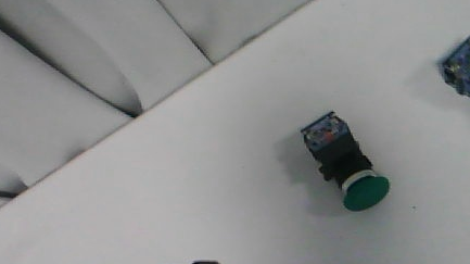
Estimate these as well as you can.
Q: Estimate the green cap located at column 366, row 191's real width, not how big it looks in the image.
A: Around 4 centimetres across.
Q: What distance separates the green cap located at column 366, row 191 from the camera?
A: Looks like 41 centimetres.
